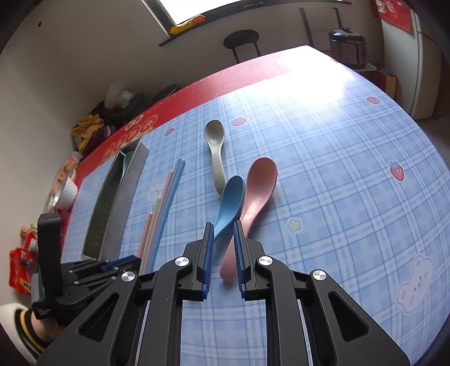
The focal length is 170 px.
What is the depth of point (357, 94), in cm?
21.7
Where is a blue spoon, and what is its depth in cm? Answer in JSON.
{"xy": [232, 201], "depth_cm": 20.2}
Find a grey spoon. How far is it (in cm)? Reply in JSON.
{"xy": [214, 134], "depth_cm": 28.7}
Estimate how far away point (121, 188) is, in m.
0.288
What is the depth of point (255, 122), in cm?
28.2
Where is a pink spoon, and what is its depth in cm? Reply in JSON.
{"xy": [261, 177], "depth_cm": 20.1}
